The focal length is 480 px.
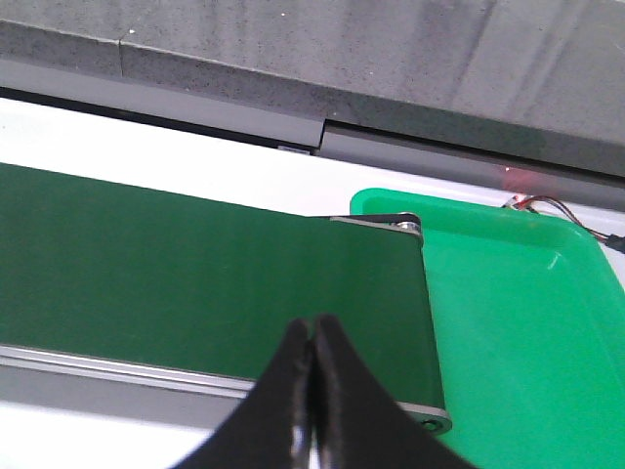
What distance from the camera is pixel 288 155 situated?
56.1 centimetres

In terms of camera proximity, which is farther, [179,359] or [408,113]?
[408,113]

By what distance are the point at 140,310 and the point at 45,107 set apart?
1.157ft

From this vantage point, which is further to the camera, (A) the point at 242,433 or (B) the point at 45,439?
(B) the point at 45,439

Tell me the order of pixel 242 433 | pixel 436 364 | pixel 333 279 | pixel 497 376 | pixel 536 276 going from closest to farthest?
pixel 242 433 → pixel 436 364 → pixel 333 279 → pixel 497 376 → pixel 536 276

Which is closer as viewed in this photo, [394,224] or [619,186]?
[394,224]

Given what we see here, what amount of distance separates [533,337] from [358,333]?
0.199 m

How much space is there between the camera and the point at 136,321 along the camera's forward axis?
296 millimetres

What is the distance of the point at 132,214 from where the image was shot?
0.357 m

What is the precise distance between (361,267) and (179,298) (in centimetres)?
13.4

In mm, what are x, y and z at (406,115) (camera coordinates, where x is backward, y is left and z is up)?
(-520, -105, 116)

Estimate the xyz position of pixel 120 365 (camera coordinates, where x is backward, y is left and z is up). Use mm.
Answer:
(-276, 108, -81)

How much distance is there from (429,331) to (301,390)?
10.55 inches

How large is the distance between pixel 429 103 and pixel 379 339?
11.70 inches

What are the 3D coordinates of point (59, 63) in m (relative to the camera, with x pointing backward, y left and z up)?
(-0.502, 0.259, 0.165)

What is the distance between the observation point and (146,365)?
10.93 inches

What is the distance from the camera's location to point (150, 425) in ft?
1.049

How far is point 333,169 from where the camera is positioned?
0.559 metres

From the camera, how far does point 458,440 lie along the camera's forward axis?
0.346 metres

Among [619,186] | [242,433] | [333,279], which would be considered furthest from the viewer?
[619,186]

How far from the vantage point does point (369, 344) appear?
0.315 m

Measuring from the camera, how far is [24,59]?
1.651 feet

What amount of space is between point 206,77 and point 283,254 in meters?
0.245
